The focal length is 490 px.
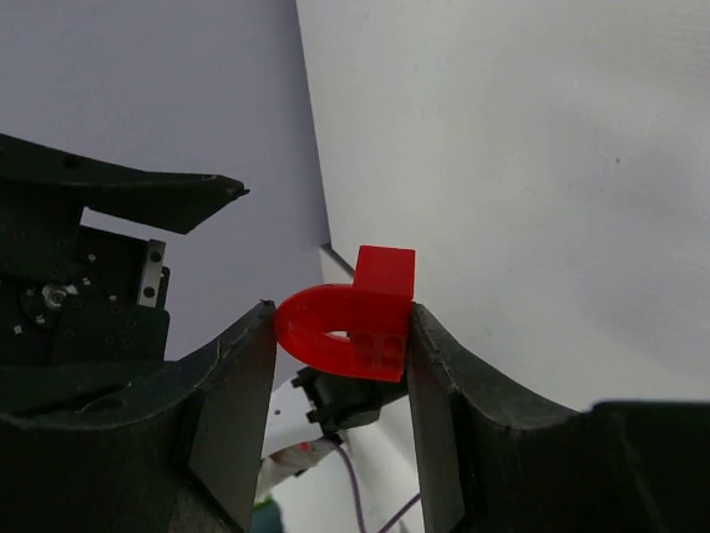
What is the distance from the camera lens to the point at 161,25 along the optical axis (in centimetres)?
61.4

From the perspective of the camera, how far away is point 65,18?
1.869ft

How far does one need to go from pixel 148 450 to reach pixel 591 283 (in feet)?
1.06

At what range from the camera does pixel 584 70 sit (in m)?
0.28

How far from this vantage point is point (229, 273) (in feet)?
2.63

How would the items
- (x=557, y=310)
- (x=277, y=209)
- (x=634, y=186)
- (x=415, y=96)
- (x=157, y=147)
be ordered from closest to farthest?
1. (x=634, y=186)
2. (x=557, y=310)
3. (x=415, y=96)
4. (x=157, y=147)
5. (x=277, y=209)

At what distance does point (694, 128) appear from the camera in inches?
9.22

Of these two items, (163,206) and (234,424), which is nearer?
(234,424)

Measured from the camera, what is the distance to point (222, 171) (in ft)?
2.38

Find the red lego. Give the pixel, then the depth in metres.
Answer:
(355, 326), 0.149 metres

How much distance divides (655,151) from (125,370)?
0.28 meters

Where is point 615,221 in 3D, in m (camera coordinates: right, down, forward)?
(0.159, -0.028, 0.294)

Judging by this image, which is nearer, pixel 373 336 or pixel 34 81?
pixel 373 336

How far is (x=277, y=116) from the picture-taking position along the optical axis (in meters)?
0.73

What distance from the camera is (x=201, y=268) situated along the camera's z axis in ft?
2.55

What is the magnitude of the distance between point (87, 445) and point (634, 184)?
299 mm

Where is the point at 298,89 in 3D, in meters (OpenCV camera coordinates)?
(-0.085, -0.265, 0.722)

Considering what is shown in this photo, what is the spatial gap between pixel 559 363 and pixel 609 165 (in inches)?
6.64
